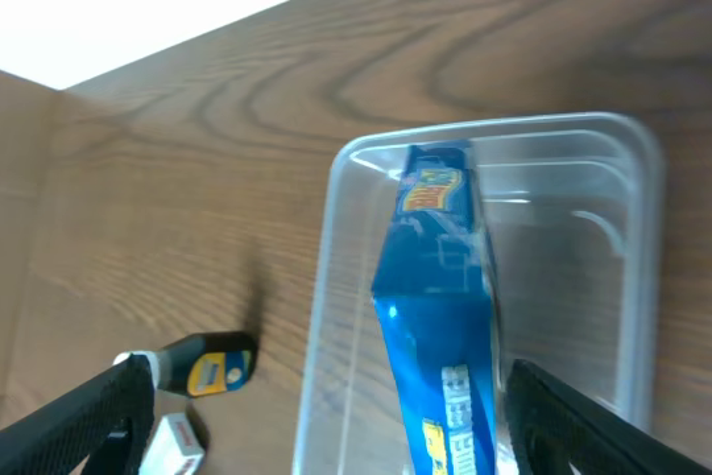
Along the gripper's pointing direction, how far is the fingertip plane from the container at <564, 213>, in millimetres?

148 mm

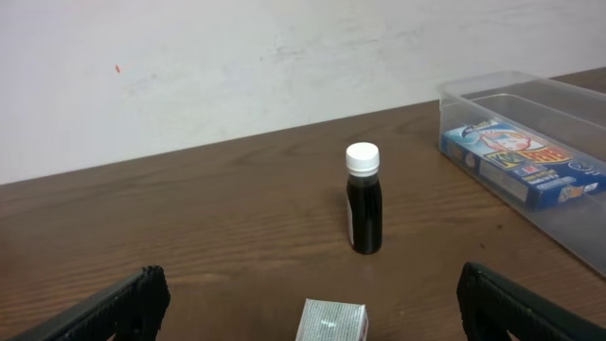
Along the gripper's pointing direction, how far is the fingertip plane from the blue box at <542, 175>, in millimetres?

200 mm

